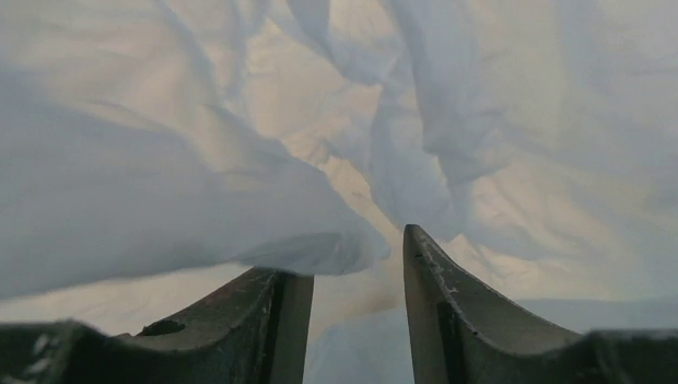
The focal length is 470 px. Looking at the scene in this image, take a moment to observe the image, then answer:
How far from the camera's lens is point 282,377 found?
9.9cm

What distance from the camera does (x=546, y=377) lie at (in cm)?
4.3

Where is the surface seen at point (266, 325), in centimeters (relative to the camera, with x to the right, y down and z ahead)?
(-1.3, 2.3, 8.5)

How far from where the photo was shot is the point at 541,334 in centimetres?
6.9

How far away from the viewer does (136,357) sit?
43 millimetres

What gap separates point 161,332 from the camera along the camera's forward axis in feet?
0.240

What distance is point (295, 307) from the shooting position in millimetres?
114

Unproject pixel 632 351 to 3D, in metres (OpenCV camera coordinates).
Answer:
(0.021, 0.011, 0.032)

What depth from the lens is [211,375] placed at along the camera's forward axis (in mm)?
56

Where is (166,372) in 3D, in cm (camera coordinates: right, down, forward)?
(-1.6, 1.7, 4.6)

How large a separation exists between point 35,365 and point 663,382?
1.67 inches

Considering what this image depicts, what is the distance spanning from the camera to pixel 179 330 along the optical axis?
0.073 meters

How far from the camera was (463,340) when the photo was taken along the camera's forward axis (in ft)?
0.229
